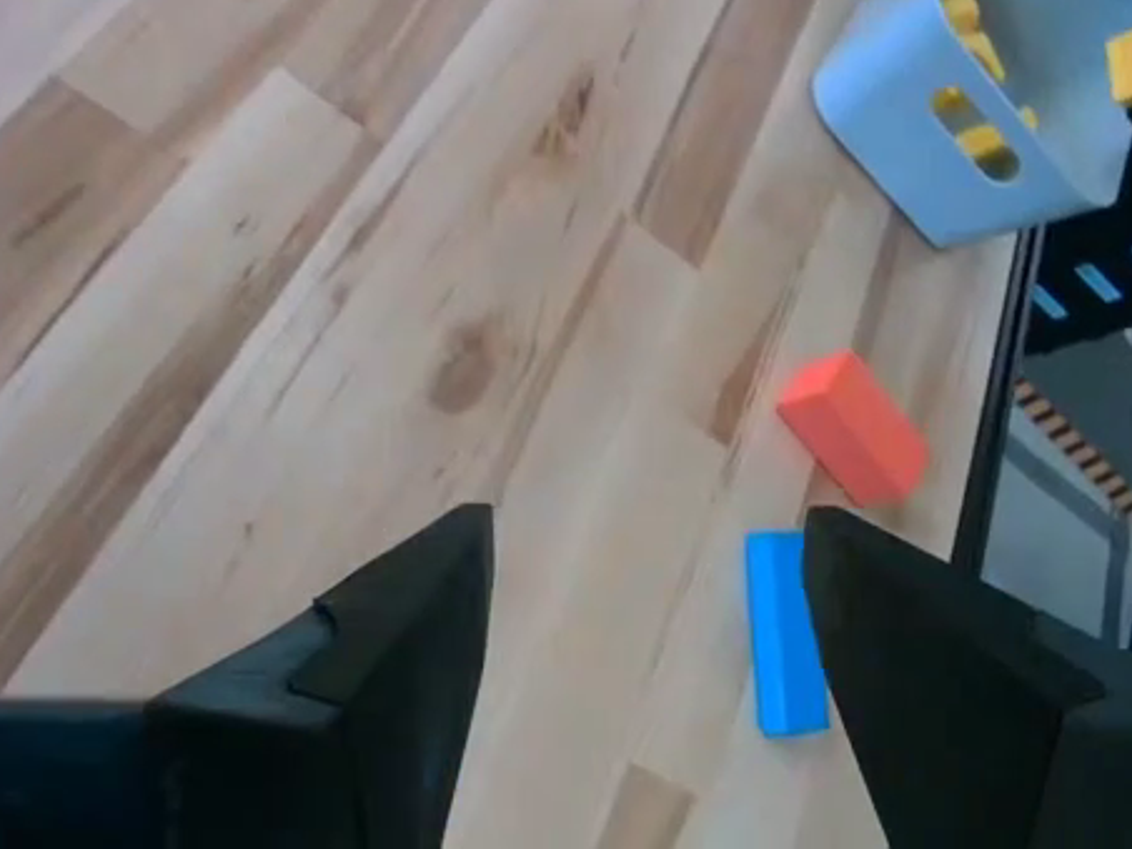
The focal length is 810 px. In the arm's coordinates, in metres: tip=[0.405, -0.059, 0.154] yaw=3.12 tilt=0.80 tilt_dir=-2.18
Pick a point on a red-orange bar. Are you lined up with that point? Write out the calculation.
Red-orange bar: pixel (842, 414)
Going straight down, the gripper lands at: (356, 604)
Offset right in the picture ≈ 0.183 m
Offset up in the picture ≈ 0.078 m
Picture right, in the arm's axes = (cos(yaw), sin(yaw)) = (cos(3.12), sin(3.12)) = (-1.000, 0.022)
Picture up, in the arm's axes = (-sin(yaw), cos(yaw)) = (-0.022, -1.000)
Move = offset right × picture right + offset up × picture up = 0.183 × (-1.000, 0.022) + 0.078 × (-0.022, -1.000) = (-0.185, -0.074) m
New position = tip + move = (0.405, -0.059) + (-0.185, -0.074) = (0.220, -0.133) m
Length of the move = √((-0.185)² + (-0.074)²) = 0.199 m
Lined up (within 0.02 m)? 0.199 ≥ 0.02, so no
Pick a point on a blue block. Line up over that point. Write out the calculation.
Blue block: pixel (792, 687)
Going straight down, the gripper lands at: (356, 604)
Offset right in the picture ≈ 0.163 m
Offset up in the picture ≈ -0.028 m
Picture right, in the arm's axes = (cos(yaw), sin(yaw)) = (cos(3.12), sin(3.12)) = (-1.000, 0.022)
Picture up, in the arm's axes = (-sin(yaw), cos(yaw)) = (-0.022, -1.000)
Move = offset right × picture right + offset up × picture up = 0.163 × (-1.000, 0.022) + (-0.028) × (-0.022, -1.000) = (-0.162, 0.032) m
New position = tip + move = (0.405, -0.059) + (-0.162, 0.032) = (0.243, -0.027) m
Length of the move = √((-0.162)² + 0.032²) = 0.165 m
Already lined up (within 0.02 m)? 0.165 ≥ 0.02, so no
